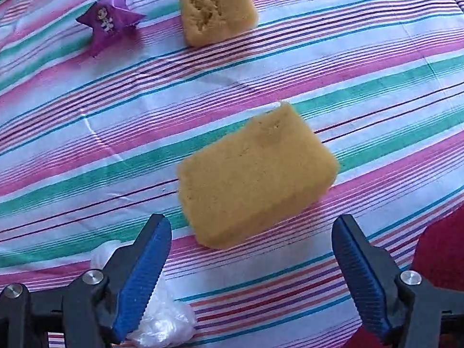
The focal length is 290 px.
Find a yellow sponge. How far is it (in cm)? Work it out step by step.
Location: (253, 179)
Endpoints: (187, 219), (318, 139)
Size in pixels = √((318 − 187)² + (219 − 139)²) = 153 px
Real size ≈ 8.0 cm
Depth = focal length × real size ÷ size in pixels = 290 × 8.0 ÷ 153 = 15.2 cm
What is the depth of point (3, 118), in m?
0.213
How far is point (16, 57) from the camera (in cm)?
23.6
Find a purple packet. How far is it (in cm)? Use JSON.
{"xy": [109, 16], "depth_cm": 20.7}
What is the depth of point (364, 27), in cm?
22.3
